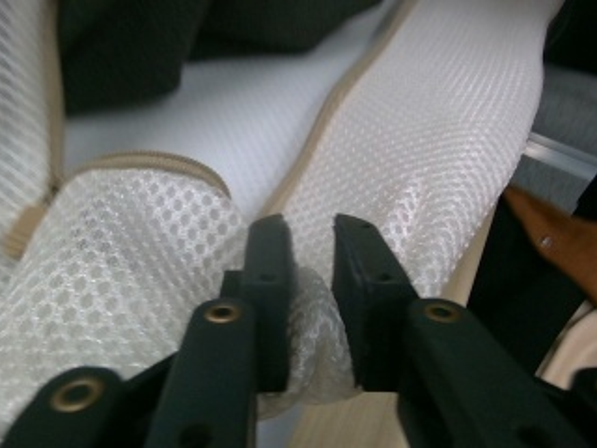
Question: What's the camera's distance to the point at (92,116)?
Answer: 17.0 cm

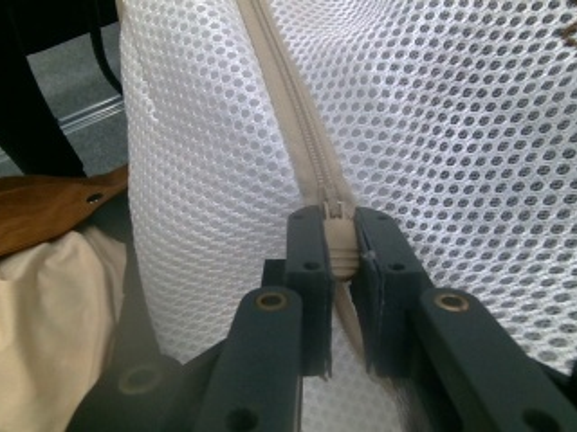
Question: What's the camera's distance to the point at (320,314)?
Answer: 7.6 cm

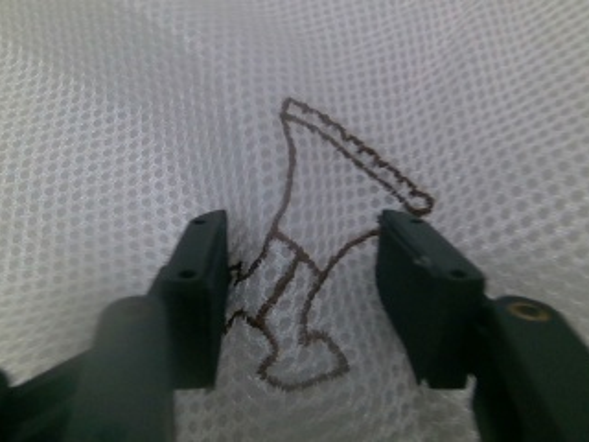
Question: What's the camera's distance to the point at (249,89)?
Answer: 13.6 cm

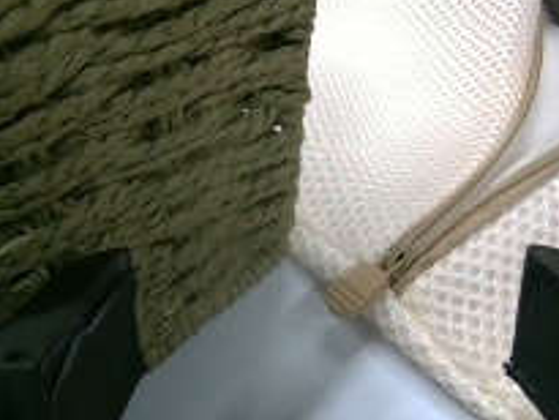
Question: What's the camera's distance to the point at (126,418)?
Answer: 13.4 cm

